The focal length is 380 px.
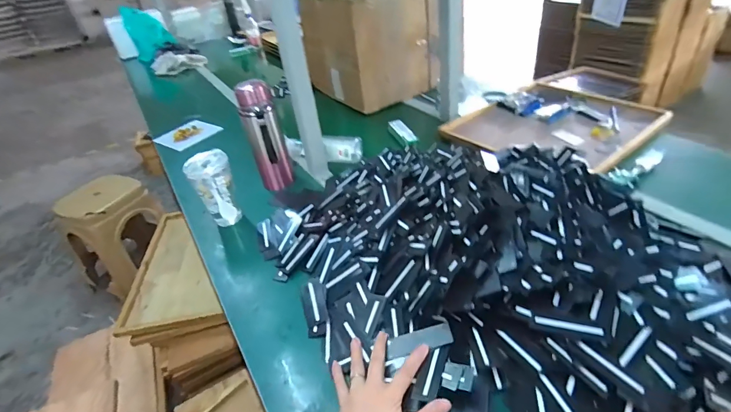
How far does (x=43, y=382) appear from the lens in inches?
56.88

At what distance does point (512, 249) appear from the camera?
0.577 m

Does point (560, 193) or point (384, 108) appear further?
point (384, 108)

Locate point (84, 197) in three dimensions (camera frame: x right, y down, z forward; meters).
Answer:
(-1.053, -0.035, 1.464)

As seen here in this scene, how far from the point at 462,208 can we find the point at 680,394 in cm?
35.5

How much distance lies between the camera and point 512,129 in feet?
3.373

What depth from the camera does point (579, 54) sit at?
2.395 metres

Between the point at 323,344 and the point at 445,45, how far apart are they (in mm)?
805

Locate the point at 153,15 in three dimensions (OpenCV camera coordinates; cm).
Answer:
(-113.9, -102.6, 205.2)

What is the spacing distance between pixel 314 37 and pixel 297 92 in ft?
1.637

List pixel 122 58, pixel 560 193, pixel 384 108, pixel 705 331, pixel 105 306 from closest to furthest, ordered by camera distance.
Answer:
pixel 705 331 < pixel 560 193 < pixel 384 108 < pixel 105 306 < pixel 122 58

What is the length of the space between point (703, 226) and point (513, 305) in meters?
0.436

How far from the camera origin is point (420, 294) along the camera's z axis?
566 millimetres

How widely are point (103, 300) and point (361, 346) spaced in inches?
64.66

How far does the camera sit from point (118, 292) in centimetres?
162.0

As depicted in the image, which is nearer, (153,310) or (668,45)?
(153,310)

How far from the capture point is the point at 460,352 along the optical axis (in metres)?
0.540

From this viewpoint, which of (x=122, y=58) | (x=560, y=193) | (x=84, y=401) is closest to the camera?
(x=560, y=193)

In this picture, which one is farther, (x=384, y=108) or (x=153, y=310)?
(x=384, y=108)

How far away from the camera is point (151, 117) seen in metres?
2.139

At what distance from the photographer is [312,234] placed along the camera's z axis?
756 mm

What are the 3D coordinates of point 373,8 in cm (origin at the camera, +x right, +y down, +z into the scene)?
(2.4, -54.2, 103.0)

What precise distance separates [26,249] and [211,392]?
1.840 meters
